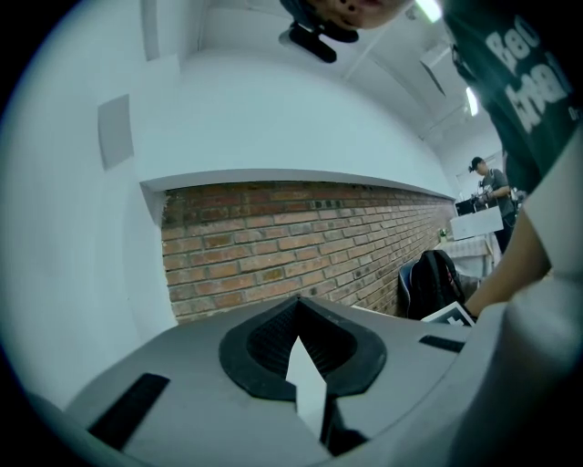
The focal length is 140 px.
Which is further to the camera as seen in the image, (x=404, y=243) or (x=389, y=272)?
(x=404, y=243)

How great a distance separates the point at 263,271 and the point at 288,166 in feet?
1.481

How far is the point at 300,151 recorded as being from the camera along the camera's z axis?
23.19 inches

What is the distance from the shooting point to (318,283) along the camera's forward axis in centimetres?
62.2

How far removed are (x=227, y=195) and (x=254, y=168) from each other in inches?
7.55

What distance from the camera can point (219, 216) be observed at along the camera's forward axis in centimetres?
55.0

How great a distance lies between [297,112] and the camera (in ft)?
2.180

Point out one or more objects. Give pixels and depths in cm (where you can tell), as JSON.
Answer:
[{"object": "red brick wall", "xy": [301, 238], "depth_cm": 65.0}, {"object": "dark backpack", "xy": [433, 284]}]

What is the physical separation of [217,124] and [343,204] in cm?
78.8

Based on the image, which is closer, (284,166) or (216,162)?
(216,162)

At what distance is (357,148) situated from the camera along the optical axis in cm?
77.0

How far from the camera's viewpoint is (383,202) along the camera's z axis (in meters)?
0.961

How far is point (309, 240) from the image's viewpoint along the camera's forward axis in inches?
26.07

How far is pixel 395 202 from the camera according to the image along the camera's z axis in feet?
3.391

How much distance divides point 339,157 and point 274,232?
52.9 cm

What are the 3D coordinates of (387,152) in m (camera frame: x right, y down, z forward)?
(0.808, -0.659, 0.936)

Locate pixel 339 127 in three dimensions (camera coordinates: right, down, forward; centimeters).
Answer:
(31.5, -69.0, 76.6)

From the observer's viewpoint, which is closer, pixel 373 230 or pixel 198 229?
pixel 198 229
